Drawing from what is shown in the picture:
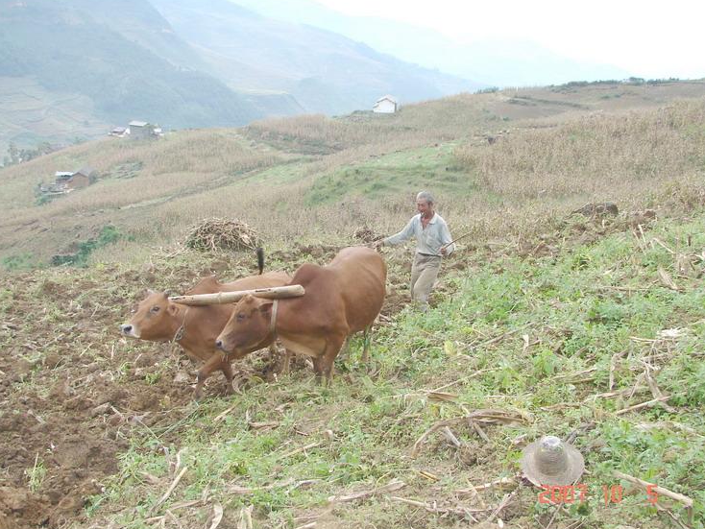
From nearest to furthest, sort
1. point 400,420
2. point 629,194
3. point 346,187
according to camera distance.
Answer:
point 400,420
point 629,194
point 346,187

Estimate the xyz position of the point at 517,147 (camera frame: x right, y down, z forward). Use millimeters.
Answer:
(6016, -4283, 24102)

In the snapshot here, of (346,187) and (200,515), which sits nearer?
(200,515)

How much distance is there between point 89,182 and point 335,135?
16.9 metres

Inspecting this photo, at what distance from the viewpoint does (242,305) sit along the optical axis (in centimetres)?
630

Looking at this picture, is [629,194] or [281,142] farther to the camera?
[281,142]

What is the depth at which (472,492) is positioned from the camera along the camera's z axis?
3989 millimetres

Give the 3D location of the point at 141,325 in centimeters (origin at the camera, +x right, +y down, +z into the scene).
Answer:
(-216, 63, 677)

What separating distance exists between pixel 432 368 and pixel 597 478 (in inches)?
99.0

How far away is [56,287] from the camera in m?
11.1

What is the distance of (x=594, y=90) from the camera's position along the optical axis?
49258 millimetres

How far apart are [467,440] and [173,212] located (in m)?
22.8

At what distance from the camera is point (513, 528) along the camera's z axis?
11.9 ft

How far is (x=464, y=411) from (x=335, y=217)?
15351 mm

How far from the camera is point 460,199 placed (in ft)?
66.0

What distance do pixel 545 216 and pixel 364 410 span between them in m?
8.05

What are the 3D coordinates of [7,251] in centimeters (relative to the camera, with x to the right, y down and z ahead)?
(-1400, -55, 2668)

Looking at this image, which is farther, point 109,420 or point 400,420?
point 109,420

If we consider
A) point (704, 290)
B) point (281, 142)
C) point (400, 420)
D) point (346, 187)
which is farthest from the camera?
point (281, 142)

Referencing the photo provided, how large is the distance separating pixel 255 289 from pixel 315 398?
4.42ft

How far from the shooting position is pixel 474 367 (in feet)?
19.8

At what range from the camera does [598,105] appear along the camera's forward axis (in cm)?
4355

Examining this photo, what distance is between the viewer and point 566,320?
6.35 meters
